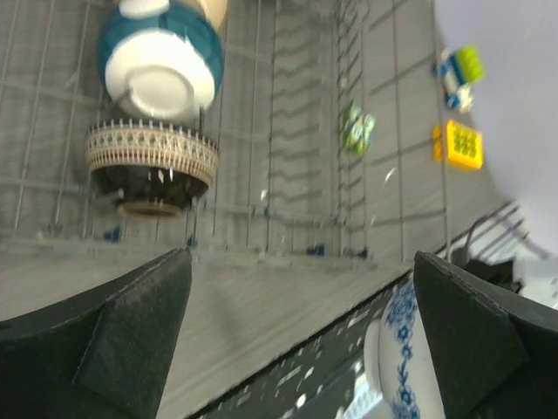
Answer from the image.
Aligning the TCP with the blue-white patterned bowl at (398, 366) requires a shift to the right.
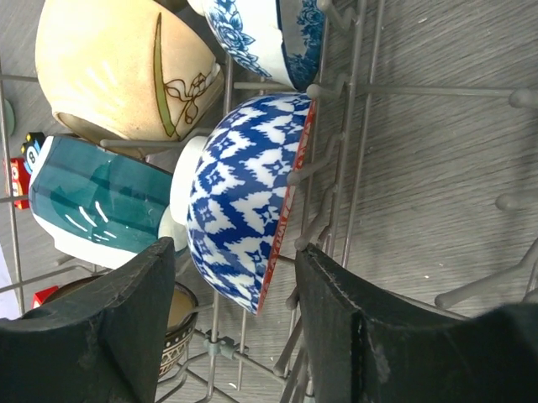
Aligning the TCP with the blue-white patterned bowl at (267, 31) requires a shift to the right.
